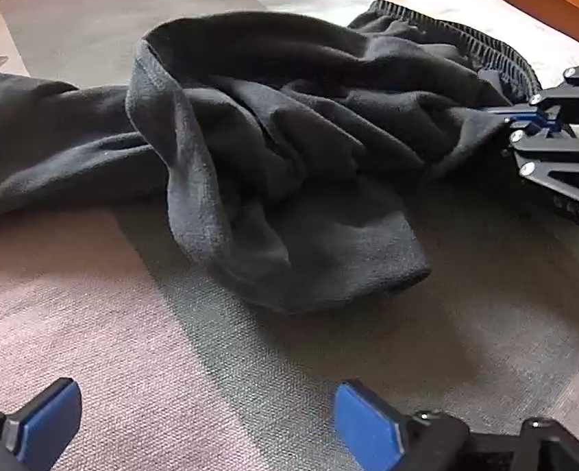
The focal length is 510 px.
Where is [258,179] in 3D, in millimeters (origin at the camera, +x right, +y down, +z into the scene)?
(-13, -24, 222)

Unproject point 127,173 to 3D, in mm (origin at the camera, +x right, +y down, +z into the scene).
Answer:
(-78, -31, 238)

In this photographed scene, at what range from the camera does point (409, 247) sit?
0.726 feet

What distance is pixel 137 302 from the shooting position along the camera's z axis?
21.3 cm

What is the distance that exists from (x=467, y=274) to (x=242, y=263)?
13.5cm

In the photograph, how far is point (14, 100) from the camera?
23.9cm

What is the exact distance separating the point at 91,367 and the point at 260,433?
7.1 centimetres

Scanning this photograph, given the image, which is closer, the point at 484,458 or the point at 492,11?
the point at 484,458

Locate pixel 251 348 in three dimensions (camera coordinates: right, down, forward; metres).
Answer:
(-0.015, 0.047, 0.209)

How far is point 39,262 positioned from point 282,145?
0.125 metres

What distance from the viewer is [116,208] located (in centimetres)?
24.9

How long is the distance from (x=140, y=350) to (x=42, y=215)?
0.095 meters

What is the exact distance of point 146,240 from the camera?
0.781ft

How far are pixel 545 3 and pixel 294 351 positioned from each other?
2.503 feet

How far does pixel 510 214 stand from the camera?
0.308 meters

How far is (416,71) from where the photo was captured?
0.265 metres

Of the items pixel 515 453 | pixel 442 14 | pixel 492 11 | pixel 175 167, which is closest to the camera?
pixel 515 453

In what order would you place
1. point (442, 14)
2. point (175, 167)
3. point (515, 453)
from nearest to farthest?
point (515, 453) < point (175, 167) < point (442, 14)

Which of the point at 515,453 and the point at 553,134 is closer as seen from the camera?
the point at 515,453

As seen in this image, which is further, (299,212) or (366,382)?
(299,212)

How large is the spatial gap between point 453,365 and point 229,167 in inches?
5.27

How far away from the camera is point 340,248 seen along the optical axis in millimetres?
222

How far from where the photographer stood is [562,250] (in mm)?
297
